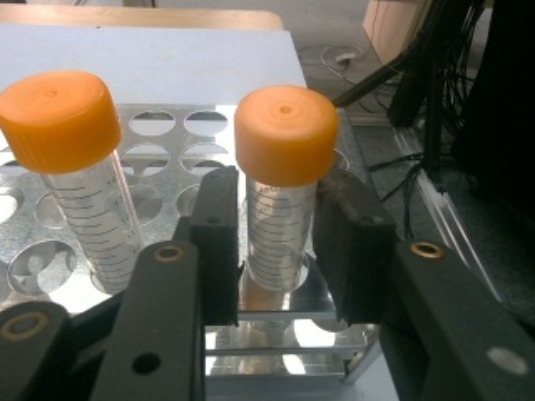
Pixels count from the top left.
<question>Would pushing the orange cap at pixel column 54, row 109 toward the orange-capped tube at pixel column 286, row 121 send it rightward in this image?
(a) no
(b) yes</question>
<answer>b</answer>
<question>Explaining to a person looking back at the camera: is the orange-capped tube at pixel column 286, row 121 on their right or left relative to the orange cap at pixel column 54, row 109?
(a) right
(b) left</question>
<answer>b</answer>
